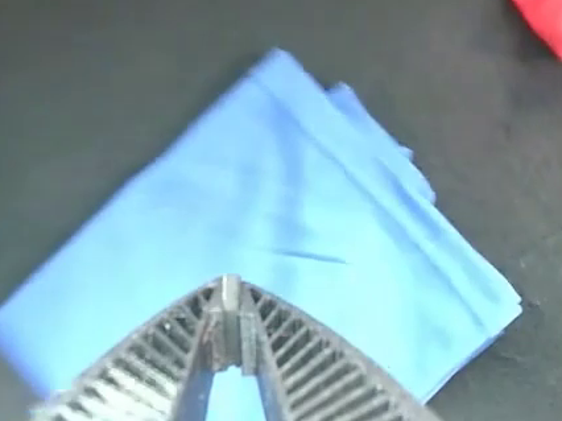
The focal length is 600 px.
Query: Tell me the distance from the camera to the blue shirt at 279,247. Use a full sentence.
Result: The blue shirt at 279,247 sits 27.4 centimetres from the camera.
Query: Let me know the depth of the spot at 458,370. Use a full sentence.
Result: The z-distance from the camera to the spot at 458,370 is 26.6 centimetres.
Query: How far away from the viewer does the spot at 491,69 sit? Use a full sentence.
Result: The scene depth at the spot at 491,69 is 28.7 centimetres.
